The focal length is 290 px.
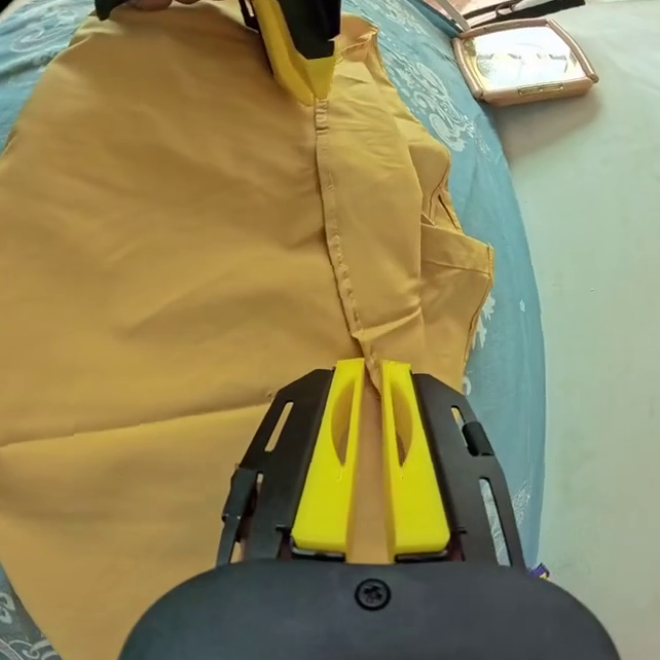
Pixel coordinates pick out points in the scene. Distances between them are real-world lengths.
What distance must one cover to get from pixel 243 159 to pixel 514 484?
21.71 inches

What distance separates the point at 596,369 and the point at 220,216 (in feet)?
2.283

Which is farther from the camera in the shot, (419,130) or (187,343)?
(419,130)

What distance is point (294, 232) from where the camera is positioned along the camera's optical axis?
0.628 feet

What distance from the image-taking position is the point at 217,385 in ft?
0.495

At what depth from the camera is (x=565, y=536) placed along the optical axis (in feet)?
1.378

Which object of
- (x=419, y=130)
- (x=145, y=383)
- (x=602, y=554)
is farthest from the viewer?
(x=602, y=554)

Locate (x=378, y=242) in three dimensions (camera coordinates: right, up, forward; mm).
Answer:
(33, 63, 201)

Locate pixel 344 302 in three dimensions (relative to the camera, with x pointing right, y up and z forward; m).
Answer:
(0.009, 0.018, 0.187)

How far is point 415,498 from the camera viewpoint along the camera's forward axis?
6.1cm

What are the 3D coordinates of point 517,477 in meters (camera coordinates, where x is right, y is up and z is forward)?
(0.313, -0.243, 0.375)

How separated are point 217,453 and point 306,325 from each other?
0.298ft

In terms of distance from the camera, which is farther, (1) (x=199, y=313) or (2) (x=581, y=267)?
(2) (x=581, y=267)

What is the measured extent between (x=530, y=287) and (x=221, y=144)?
59.1 cm

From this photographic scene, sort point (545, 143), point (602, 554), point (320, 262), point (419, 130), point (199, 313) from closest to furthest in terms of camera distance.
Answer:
point (199, 313) → point (320, 262) → point (419, 130) → point (602, 554) → point (545, 143)

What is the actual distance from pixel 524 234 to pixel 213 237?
65.6cm

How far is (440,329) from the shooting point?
26.0 centimetres

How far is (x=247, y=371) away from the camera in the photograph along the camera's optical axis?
0.531ft

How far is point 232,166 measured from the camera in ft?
0.581

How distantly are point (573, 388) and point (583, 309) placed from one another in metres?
0.176

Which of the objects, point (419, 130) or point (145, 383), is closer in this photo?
point (145, 383)

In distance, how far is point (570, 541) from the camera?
40.8 cm

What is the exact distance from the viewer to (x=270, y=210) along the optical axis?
0.189m
